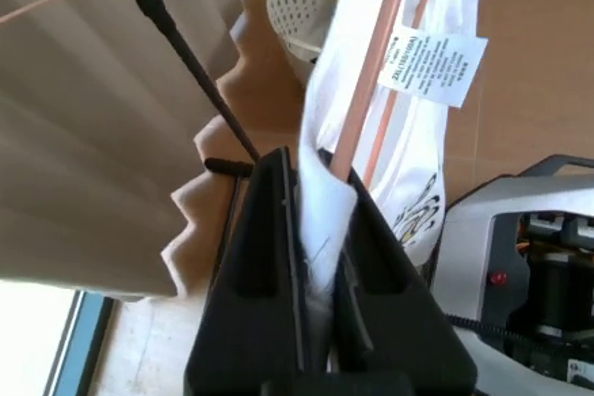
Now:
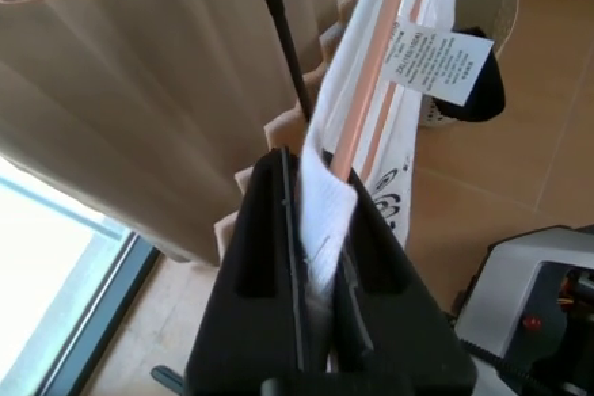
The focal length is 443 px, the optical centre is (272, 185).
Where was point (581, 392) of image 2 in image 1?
[556, 332]
